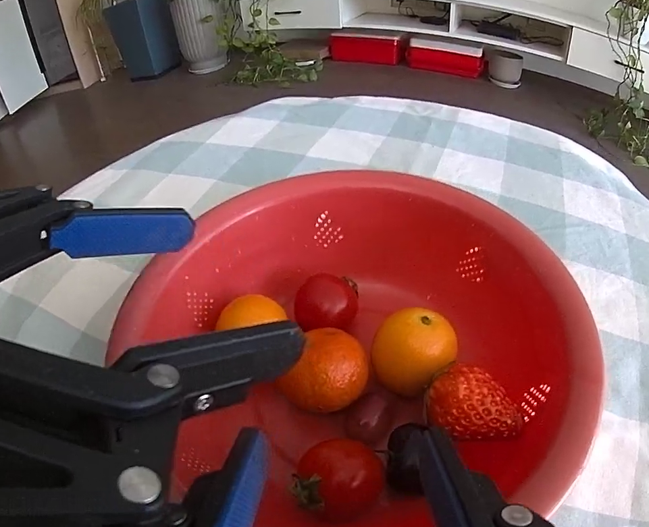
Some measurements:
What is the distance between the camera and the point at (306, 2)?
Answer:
164.0 centimeters
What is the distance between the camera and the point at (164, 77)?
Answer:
216.7 centimeters
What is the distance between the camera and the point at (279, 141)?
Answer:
36.9 centimeters
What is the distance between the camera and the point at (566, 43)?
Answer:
132.4 centimeters
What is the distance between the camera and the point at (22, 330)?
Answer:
23.2 centimeters
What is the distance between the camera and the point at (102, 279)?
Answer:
26.1 centimeters
